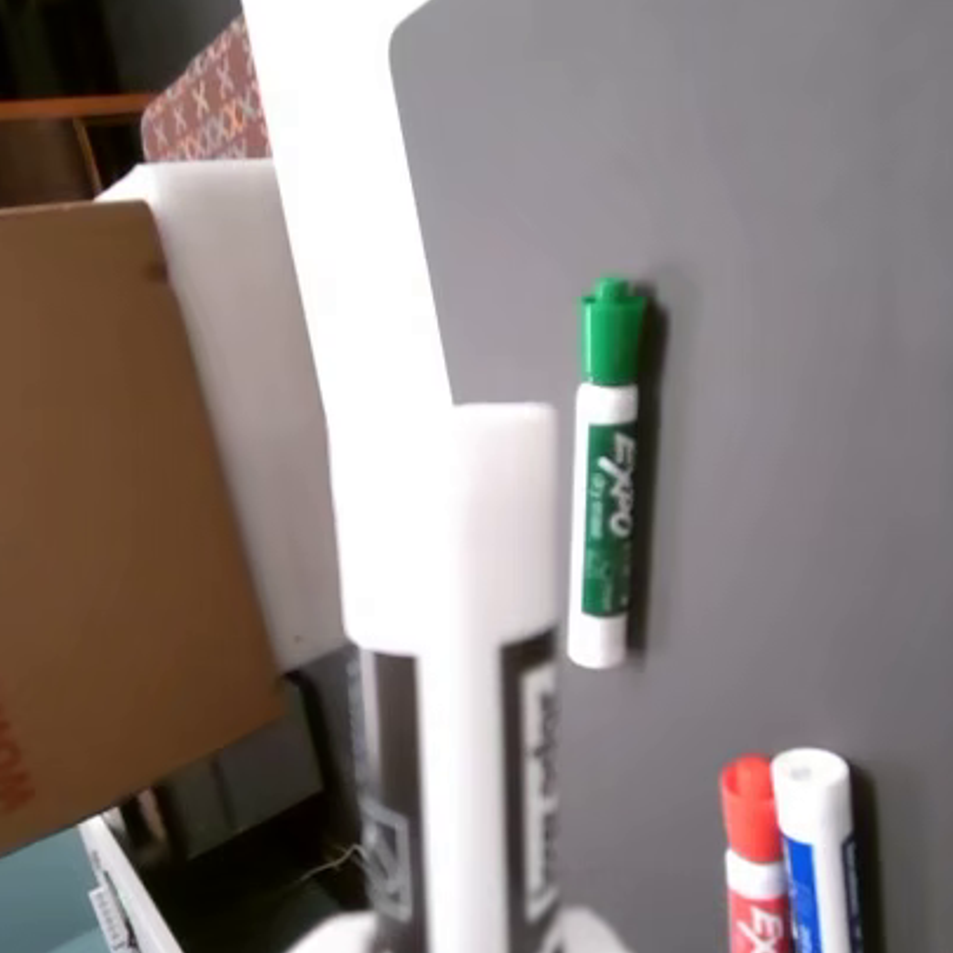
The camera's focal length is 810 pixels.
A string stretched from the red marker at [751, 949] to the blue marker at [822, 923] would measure 33 millimeters.
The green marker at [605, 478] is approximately 17 millimeters in width.
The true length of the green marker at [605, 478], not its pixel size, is 121 millimeters.
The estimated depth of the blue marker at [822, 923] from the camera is 217 millimeters.
